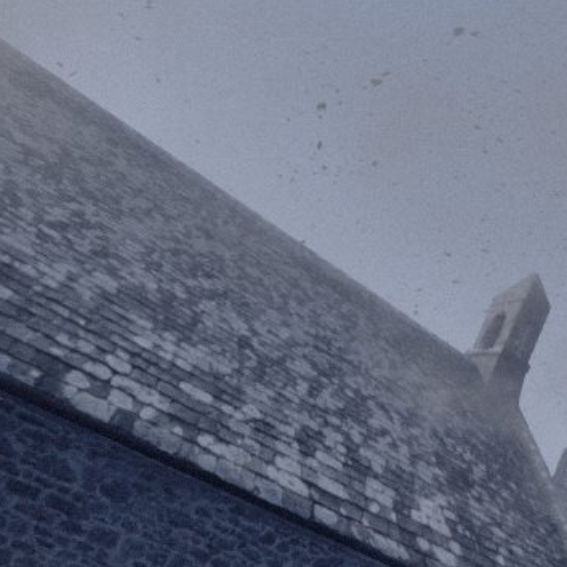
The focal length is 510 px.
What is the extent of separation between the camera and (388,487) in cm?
884

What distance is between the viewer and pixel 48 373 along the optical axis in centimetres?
697

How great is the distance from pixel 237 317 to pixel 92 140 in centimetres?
575

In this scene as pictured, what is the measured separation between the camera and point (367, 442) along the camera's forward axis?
9.55 m

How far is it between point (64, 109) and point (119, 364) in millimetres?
8106

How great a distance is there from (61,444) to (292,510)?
3.23 m

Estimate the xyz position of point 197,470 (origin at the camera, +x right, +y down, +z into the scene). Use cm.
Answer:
(-117, 260, 699)

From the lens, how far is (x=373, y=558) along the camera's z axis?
24.5 feet

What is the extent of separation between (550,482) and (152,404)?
10.8 m

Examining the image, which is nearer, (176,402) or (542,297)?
(176,402)

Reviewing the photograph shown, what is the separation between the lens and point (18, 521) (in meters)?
6.48

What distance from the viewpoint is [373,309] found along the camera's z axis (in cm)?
1482

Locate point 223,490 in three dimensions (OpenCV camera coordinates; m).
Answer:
(-0.86, 3.03, 7.24)

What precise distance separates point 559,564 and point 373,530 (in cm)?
565

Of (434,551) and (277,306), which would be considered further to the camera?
(277,306)

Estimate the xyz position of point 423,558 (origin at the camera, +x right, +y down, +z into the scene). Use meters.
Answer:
(2.37, 4.67, 7.87)

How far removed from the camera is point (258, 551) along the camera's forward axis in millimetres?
7170

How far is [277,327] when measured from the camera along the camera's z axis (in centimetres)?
1095

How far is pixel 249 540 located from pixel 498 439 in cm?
864

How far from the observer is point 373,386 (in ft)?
37.1

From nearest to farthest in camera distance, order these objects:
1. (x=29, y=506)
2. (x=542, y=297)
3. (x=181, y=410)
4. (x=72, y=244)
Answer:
1. (x=29, y=506)
2. (x=181, y=410)
3. (x=72, y=244)
4. (x=542, y=297)

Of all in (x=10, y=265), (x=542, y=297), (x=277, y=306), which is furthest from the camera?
(x=542, y=297)

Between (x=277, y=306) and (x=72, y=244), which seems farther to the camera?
(x=277, y=306)
